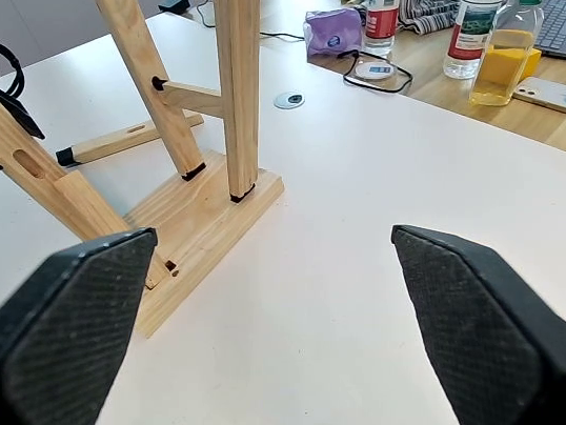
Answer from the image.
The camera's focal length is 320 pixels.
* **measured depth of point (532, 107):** 50.8 cm.
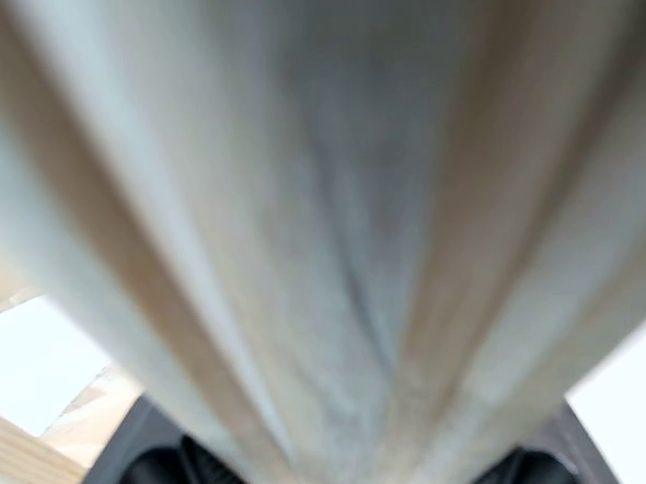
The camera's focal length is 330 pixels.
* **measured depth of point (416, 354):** 4.8 cm.
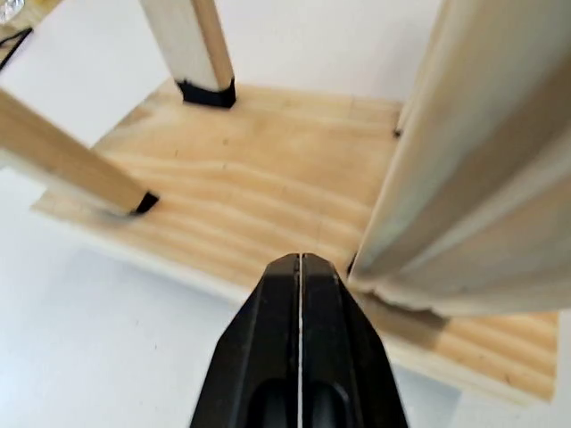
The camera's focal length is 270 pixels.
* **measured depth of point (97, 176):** 11.9 cm.
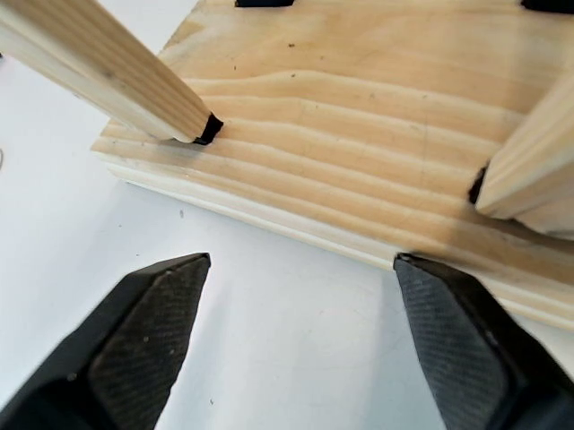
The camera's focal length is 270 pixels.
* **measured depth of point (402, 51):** 11.1 cm.
